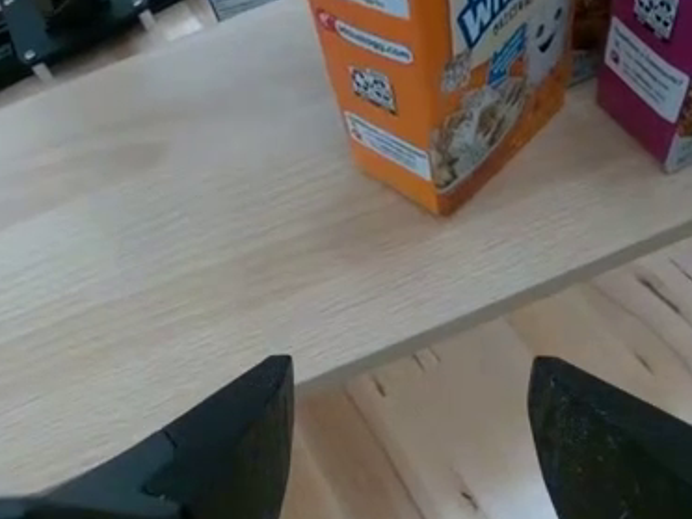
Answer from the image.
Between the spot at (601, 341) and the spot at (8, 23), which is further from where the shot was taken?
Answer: The spot at (8, 23) lies farther out.
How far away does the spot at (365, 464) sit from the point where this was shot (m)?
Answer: It's 0.318 meters away.
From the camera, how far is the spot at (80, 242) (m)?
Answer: Roughly 0.234 meters from the viewpoint.
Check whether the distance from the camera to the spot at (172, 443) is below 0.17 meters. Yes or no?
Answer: yes
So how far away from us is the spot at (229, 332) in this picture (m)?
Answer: I'd say 0.197 meters.
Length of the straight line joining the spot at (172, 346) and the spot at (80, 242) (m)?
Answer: Approximately 0.067 meters.
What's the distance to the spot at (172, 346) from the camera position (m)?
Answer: I'd estimate 0.199 meters.
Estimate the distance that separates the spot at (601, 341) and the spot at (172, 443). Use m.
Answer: It comes to 0.306 meters.
